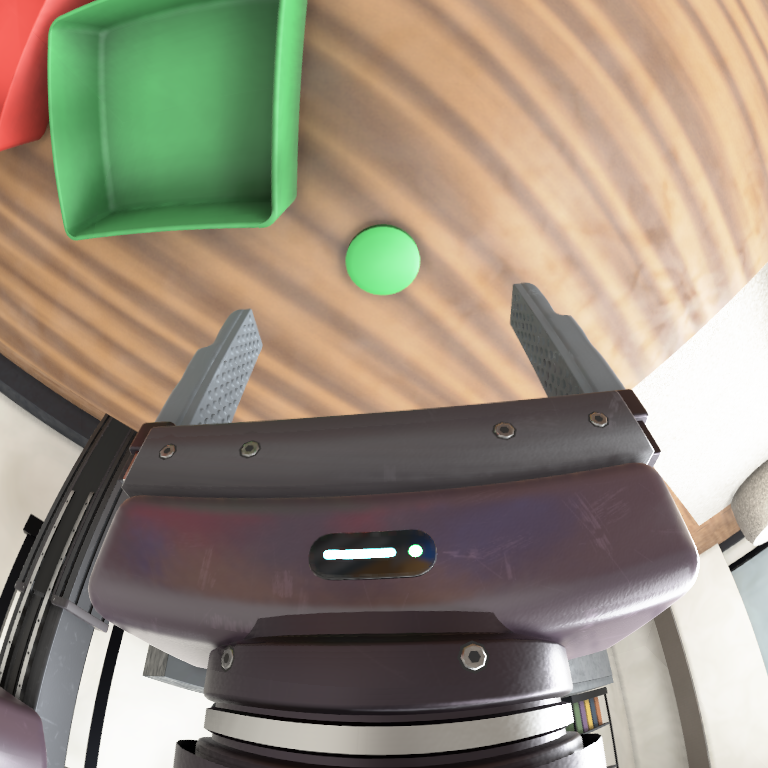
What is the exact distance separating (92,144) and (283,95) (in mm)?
130

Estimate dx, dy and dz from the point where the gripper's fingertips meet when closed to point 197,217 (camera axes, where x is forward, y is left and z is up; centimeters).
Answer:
(0.8, 9.4, 5.5)

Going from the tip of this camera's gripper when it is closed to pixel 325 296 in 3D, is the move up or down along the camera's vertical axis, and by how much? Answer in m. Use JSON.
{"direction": "up", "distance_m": 0.026}

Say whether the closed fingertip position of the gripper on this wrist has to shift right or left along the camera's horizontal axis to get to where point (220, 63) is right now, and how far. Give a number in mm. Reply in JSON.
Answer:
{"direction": "left", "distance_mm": 86}

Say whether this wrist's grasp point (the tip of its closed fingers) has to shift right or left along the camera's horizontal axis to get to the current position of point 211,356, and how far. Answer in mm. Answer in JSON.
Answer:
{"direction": "left", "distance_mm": 61}

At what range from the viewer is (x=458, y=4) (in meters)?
0.129

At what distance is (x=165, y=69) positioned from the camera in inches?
5.48

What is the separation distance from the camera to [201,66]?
0.142m

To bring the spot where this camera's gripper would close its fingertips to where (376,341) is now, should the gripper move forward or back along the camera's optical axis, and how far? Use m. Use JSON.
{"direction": "forward", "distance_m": 0.102}

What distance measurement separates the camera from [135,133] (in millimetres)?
160

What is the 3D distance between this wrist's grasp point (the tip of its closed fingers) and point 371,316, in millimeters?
91

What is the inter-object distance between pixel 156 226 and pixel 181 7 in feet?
0.429

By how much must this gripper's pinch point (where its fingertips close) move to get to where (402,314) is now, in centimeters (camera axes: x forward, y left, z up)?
(8.9, -1.3, 1.6)

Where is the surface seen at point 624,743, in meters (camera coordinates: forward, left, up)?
(2.093, -2.390, -3.573)

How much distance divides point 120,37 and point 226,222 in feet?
0.493

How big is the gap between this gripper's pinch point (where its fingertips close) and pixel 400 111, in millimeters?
115

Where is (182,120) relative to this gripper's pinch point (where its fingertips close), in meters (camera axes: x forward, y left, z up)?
(0.000, 0.112, 0.118)

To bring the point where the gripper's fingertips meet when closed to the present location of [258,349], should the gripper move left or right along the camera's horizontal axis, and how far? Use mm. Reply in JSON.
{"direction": "left", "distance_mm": 54}

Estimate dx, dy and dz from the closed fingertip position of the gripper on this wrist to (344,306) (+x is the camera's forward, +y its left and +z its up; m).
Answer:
(0.085, 0.025, 0.020)

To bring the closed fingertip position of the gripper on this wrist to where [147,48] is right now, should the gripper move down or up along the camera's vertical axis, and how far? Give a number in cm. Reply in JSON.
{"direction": "up", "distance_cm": 15.7}
